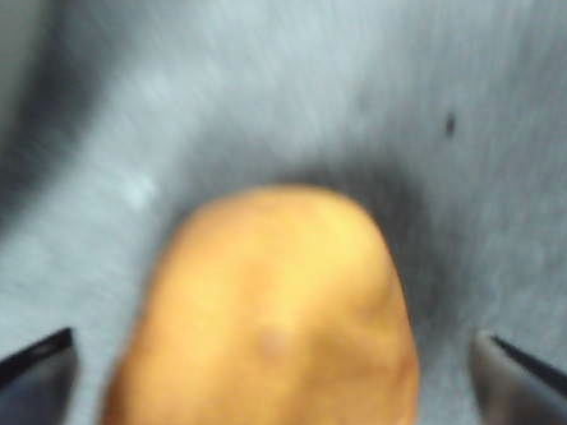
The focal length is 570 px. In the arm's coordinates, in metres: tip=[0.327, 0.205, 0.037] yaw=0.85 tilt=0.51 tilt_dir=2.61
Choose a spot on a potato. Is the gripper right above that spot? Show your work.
Potato: pixel (266, 360)
Where the gripper would land: (273, 342)
Error right in the picture ≈ 0.002 m
Error up in the picture ≈ -0.001 m
Picture right, in the arm's axes = (cos(yaw), sin(yaw)) = (cos(0.85), sin(0.85)) = (0.660, 0.751)
Picture up, in the arm's axes = (-sin(yaw), cos(yaw)) = (-0.751, 0.660)
Move = error right * picture right + error up * picture up = 0.002 * (0.660, 0.751) + (-0.001) * (-0.751, 0.660) = (0.002, 0.001) m
Target = tip + move = (0.327, 0.205) + (0.002, 0.001) = (0.329, 0.206) m
Length of the move = sqrt(0.002^2 + 0.001^2) = 0.002 m
Lined up (within 0.02 m)? 0.002 < 0.02, so yes
